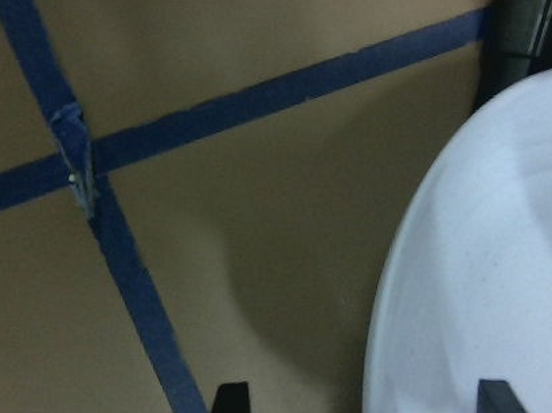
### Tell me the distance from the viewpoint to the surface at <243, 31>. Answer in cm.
18.2 centimetres

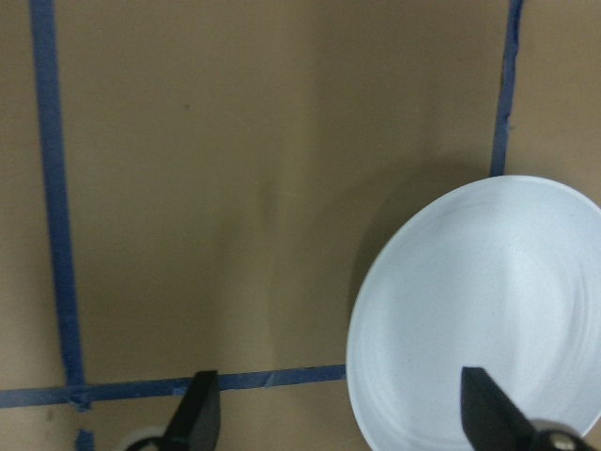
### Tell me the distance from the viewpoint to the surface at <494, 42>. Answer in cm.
24.9 centimetres

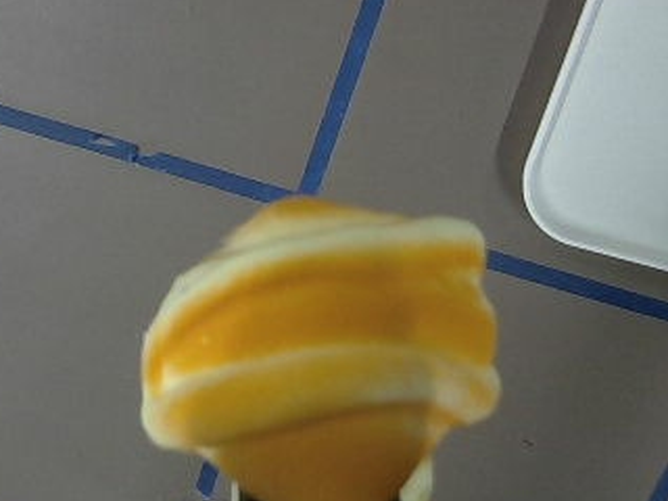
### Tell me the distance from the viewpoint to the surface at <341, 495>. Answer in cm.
14.0 centimetres

